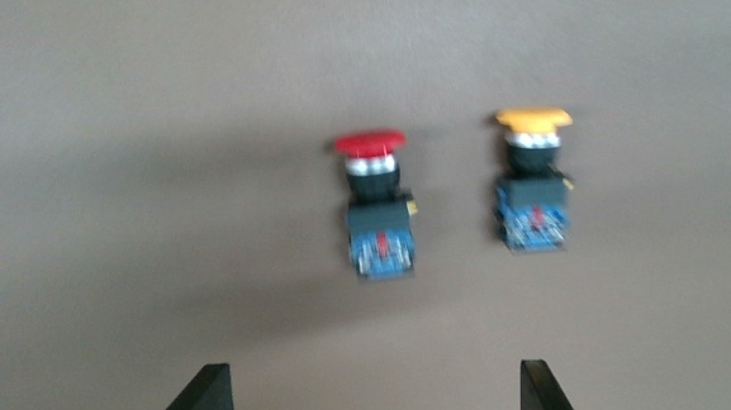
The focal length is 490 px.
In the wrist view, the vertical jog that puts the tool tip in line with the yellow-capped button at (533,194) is five centimetres up.
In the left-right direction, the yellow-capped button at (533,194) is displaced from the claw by eight centimetres to the right.
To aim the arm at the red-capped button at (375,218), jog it one centimetre to the left and three centimetres up.
